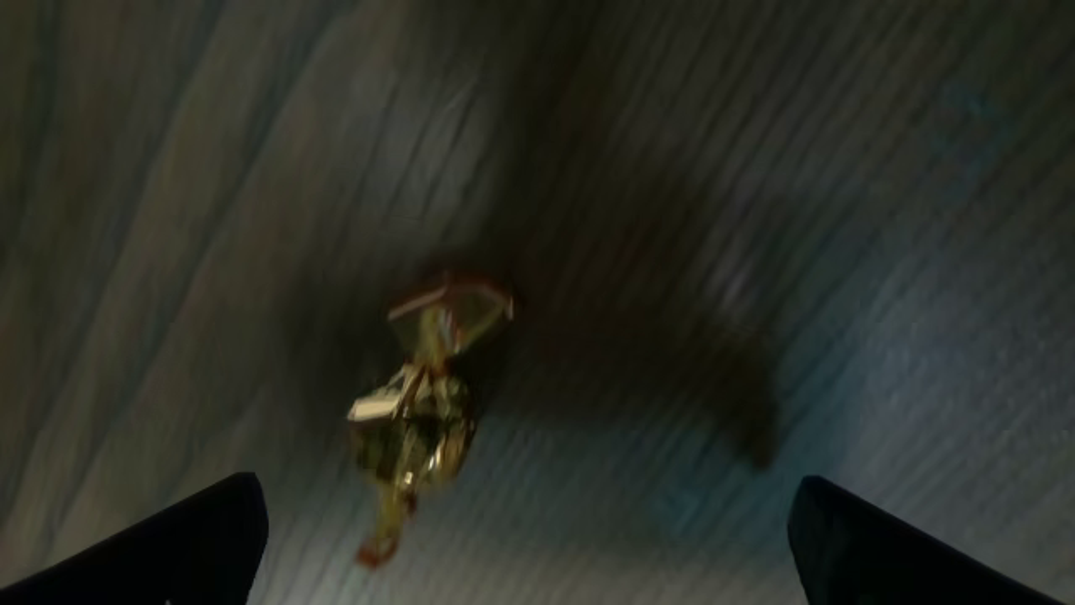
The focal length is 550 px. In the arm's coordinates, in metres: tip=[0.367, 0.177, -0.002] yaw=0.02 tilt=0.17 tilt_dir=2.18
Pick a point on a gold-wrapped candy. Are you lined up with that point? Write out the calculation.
Gold-wrapped candy: at (417, 422)
Going straight down, the gripper lands at: (543, 434)
Offset right in the picture ≈ -0.022 m
Offset up in the picture ≈ 0.008 m
Picture right, in the arm's axes = (cos(yaw), sin(yaw)) = (cos(0.02), sin(0.02)) = (1.000, 0.020)
Picture up, in the arm's axes = (-sin(yaw), cos(yaw)) = (-0.020, 1.000)
Move = offset right × picture right + offset up × picture up = -0.022 × (1.000, 0.020) + 0.008 × (-0.020, 1.000) = (-0.022, 0.008) m
Goal = tip + move = (0.367, 0.177) + (-0.022, 0.008) = (0.345, 0.185) m
Distance to move = √((-0.022)² + 0.008²) = 0.023 m
Lined up (within 0.02 m)? 0.023 ≥ 0.02, so no
